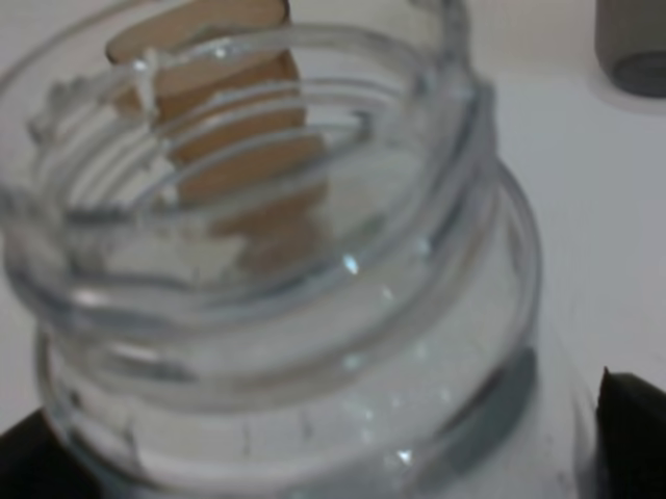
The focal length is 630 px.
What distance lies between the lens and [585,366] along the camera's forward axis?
20.5cm

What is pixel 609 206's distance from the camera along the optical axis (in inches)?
9.96

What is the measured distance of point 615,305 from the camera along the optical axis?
220 millimetres

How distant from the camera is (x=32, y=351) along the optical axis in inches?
9.93

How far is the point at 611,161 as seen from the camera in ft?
0.887

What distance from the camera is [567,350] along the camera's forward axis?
21.0cm

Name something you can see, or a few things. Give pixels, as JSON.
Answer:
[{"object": "amber cup", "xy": [224, 125]}, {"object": "bottle", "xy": [282, 282]}]

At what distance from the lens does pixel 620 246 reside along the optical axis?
0.238 meters

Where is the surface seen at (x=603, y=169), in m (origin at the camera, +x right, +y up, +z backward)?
(0.112, 0.034, -0.268)

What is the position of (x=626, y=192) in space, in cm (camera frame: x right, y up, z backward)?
(11.7, 2.3, -25.6)

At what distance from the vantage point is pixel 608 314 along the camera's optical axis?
0.715 ft
